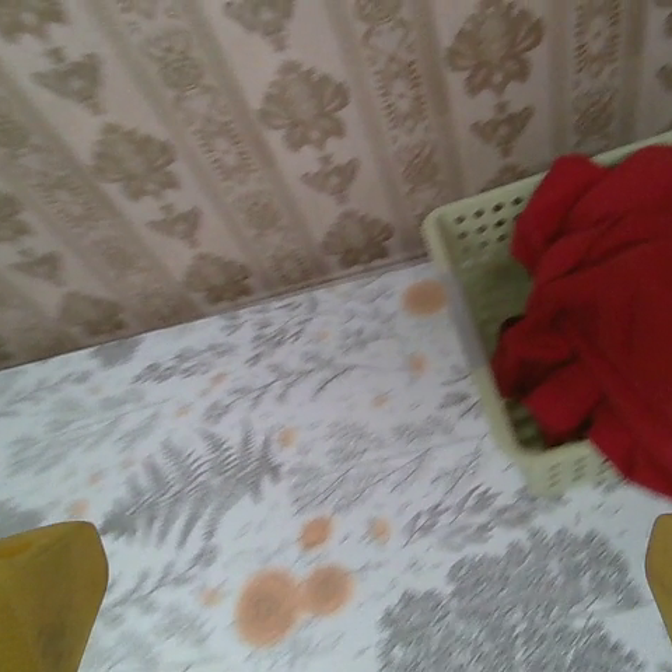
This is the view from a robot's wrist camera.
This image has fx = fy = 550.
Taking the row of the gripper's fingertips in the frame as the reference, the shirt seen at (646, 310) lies above it.
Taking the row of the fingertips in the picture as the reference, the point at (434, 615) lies below it.
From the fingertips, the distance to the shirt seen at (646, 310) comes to 0.21 meters.
